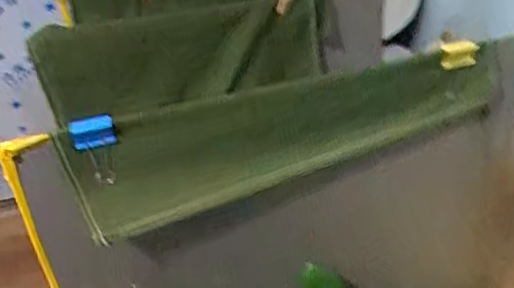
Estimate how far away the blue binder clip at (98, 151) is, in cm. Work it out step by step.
Opposite edges: (88, 117), (103, 184)
Real span ≈ 5.7 cm
Apparent span = √((103 - 88)² + (184 - 117)²) = 69 px
Focal length ≈ 530 px
Distance = focal length · real span / apparent span = 530 · 5.7 / 69 = 43.8 cm
